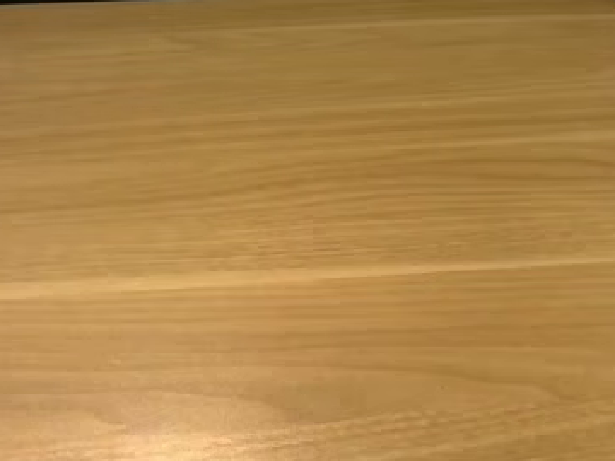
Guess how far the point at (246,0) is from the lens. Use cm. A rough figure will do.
The camera is 58 cm from the point at (246,0).

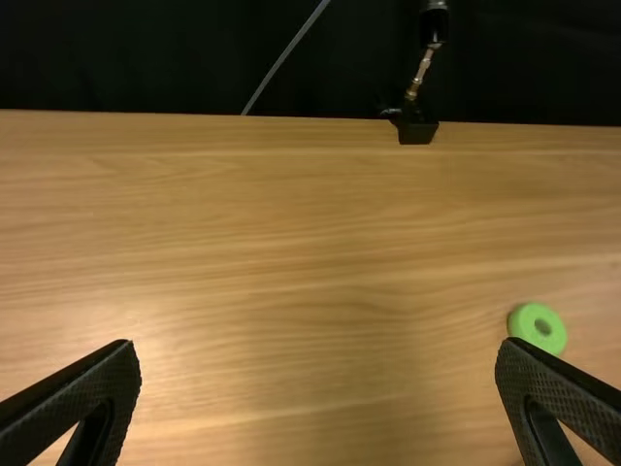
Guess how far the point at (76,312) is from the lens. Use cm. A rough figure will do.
The camera is 31 cm from the point at (76,312).

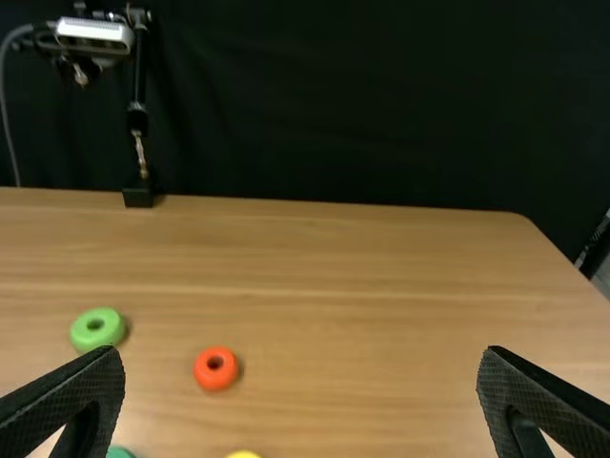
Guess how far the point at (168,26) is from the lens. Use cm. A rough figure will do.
The camera is 63 cm from the point at (168,26).

